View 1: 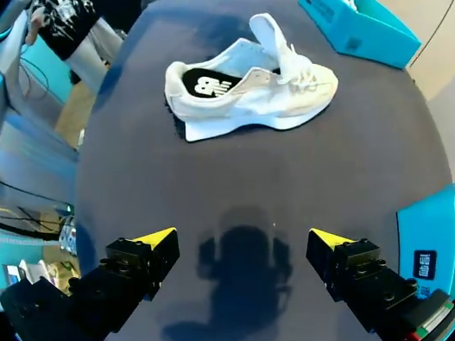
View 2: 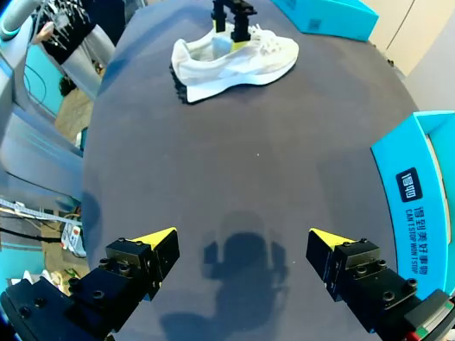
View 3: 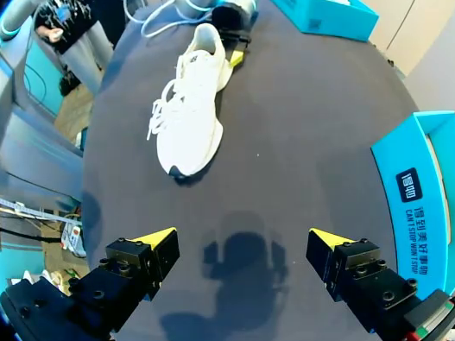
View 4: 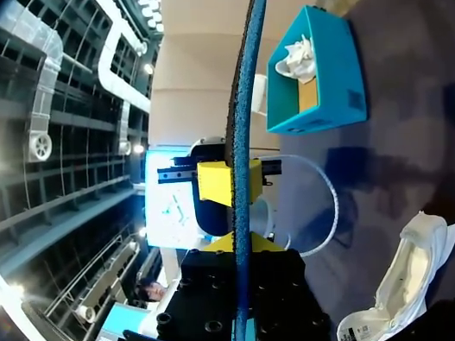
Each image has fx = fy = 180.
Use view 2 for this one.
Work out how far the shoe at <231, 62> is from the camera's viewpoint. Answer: 0.288 meters
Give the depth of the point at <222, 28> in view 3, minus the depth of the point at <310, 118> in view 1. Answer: 0.070 meters
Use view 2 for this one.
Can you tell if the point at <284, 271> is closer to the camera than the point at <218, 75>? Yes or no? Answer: yes
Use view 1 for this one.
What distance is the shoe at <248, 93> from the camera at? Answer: 0.210 meters
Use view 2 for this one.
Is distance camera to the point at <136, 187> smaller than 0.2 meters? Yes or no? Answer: no
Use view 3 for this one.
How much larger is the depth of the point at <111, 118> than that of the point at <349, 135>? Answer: 0.062 meters
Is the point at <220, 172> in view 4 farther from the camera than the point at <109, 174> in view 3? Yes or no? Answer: no
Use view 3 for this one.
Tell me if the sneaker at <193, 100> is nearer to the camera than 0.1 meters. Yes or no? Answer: no
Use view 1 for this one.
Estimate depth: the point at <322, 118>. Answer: 0.286 meters
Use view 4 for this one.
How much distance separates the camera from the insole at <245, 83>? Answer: 0.069 meters
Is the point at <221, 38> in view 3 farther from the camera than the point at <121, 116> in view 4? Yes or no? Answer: no
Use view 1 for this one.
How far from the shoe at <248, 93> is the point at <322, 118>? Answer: 0.164 meters
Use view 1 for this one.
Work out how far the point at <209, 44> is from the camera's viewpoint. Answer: 0.367 meters
